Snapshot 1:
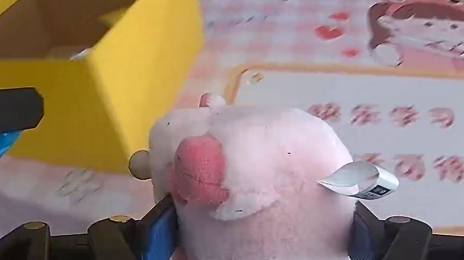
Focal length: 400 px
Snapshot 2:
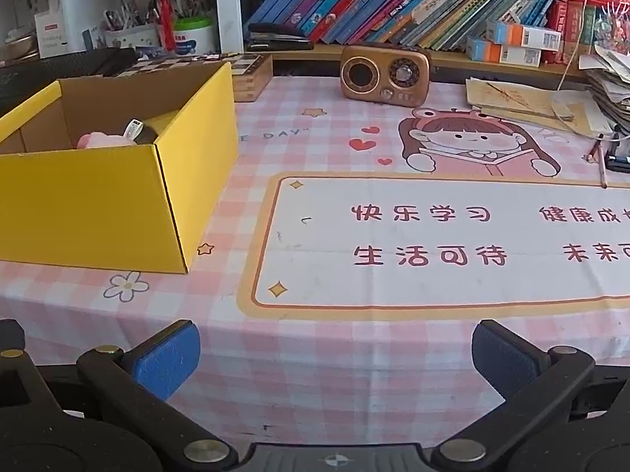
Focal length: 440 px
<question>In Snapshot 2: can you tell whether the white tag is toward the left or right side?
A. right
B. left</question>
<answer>B</answer>
